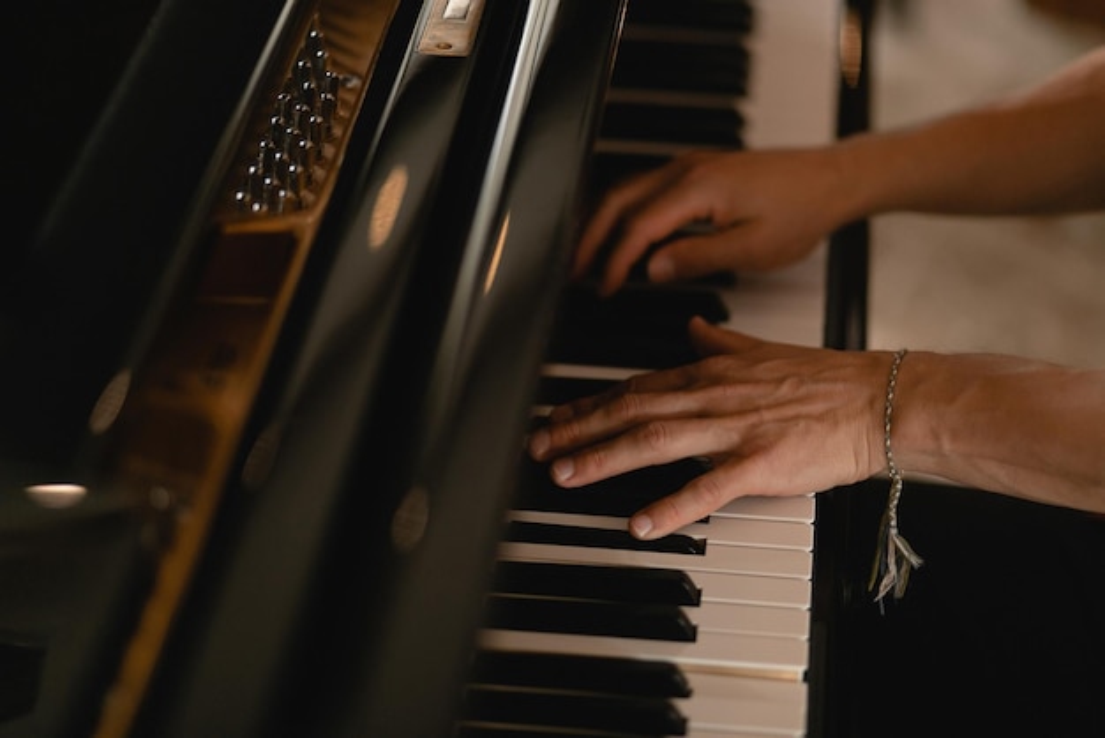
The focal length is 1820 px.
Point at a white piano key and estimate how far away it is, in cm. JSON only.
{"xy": [669, 650], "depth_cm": 77.9}
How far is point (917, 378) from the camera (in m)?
0.883
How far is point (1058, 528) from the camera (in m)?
0.995
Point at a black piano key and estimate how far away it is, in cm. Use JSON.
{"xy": [579, 673], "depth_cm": 76.8}
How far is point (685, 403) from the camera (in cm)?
85.2
